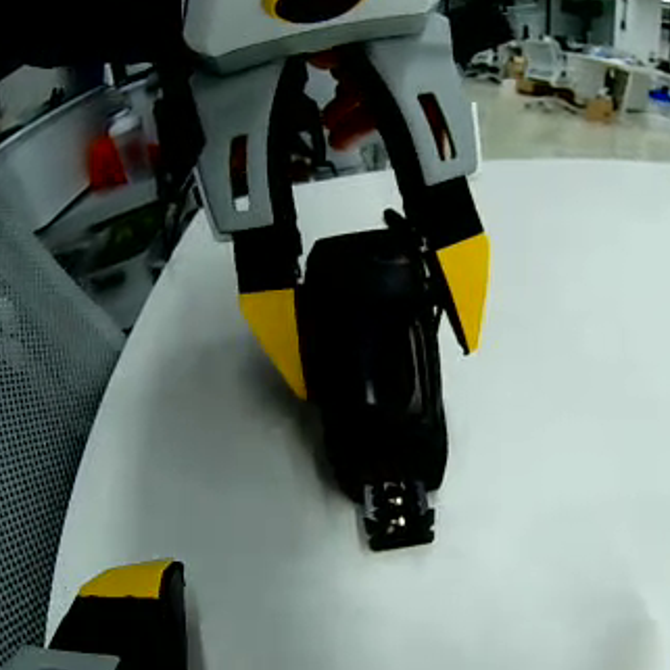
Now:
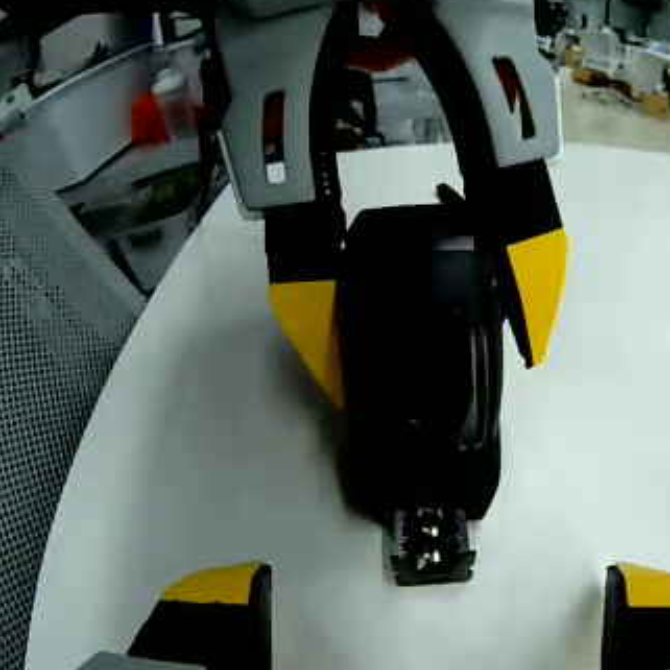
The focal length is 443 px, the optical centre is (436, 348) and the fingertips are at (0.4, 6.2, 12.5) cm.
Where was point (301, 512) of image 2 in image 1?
[282, 499]
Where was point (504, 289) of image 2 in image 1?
[436, 288]
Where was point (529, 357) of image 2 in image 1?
[465, 345]
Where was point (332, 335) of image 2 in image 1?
[296, 337]
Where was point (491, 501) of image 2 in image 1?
[444, 472]
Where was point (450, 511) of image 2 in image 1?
[411, 483]
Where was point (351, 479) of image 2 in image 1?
[324, 467]
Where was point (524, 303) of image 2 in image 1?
[455, 299]
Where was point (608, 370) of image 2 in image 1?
[546, 353]
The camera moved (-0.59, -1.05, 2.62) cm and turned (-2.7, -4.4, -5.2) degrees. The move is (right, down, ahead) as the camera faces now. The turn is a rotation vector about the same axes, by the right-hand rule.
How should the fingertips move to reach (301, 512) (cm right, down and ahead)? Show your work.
Same point in image 1: (282, 499)
Lens distortion: noticeable, but triangulation still works here
With the camera's turn undone = (282, 499) rotated by (2.7, 4.4, 5.2) degrees = (310, 460)
Parallax in y = 460 − 512 = -52 px
Pixels from centre = 460 − 348 = 112 px
Depth = (focal length × move down − pixels from centre × move ahead) / parallax = (443 × (-1.05) − 112 × 2.62) / (-52) = (-465.15 − 293.44) / (-52) = -758.59 / (-52) = 14.6 cm
Right of the camera ≈ -4.8 cm
Down from the camera ≈ 5.9 cm
Offset = (right, down, depth) − fingertips = (-4.8, 5.9, 14.6) − (0.4, 6.2, 12.5) = (-5.2, -0.3, 2.1) cm
Would the fingertips close on that exact spot? no
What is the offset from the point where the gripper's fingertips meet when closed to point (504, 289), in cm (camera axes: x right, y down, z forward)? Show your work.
Same point in image 1: (436, 288)
Lens distortion: small
With the camera's turn undone = (436, 288) rotated by (2.7, 4.4, 5.2) degrees = (477, 268)
Parallax in x = 477 − 504 = -27 px
Pixels from centre = 477 − 436 = 41 px
Depth = (focal length × move right − pixels from centre × move ahead) / parallax = (443 × (-0.59) − 41 × 2.62) / (-27) = (-261.37 − 107.42) / (-27) = -368.79 / (-27) = 13.7 cm
Right of the camera = (x − centre x) × depth / focal length = (504 − 436) × 13.7 / 443 = 2.1 cm
Down from the camera = (y − centre y) × depth / focal length = (289 − 348) × 13.7 / 443 = -1.8 cm
Offset = (right, down, depth) − fingertips = (2.1, -1.8, 13.7) − (0.4, 6.2, 12.5) = (1.7, -8.0, 1.2) cm
Would the fingertips close on that exact spot? no
